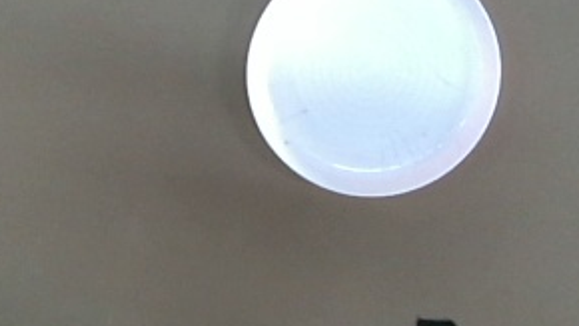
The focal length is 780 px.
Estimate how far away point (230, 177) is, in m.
0.60
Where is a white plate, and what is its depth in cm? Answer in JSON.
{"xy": [372, 63], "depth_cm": 57.4}
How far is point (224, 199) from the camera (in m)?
0.60
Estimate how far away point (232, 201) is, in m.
0.60
